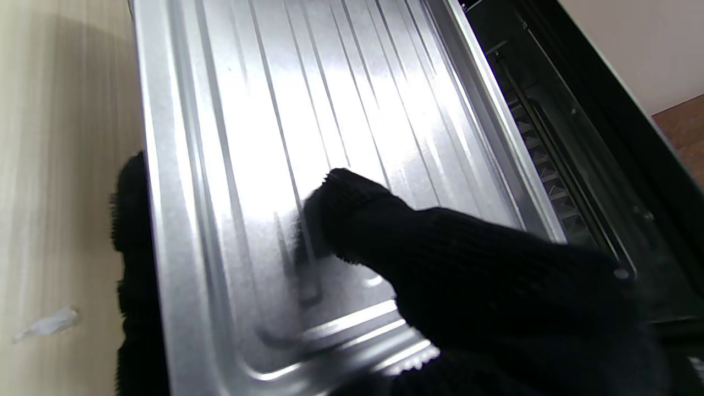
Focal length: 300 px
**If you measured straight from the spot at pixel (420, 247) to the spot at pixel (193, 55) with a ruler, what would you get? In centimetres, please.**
10.4 centimetres.

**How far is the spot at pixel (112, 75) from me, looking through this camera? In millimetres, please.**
157 millimetres.

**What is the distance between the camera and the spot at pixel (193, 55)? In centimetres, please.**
11.0 centimetres.

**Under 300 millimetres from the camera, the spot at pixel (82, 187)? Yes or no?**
Yes.

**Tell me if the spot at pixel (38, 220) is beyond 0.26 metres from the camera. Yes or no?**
No.

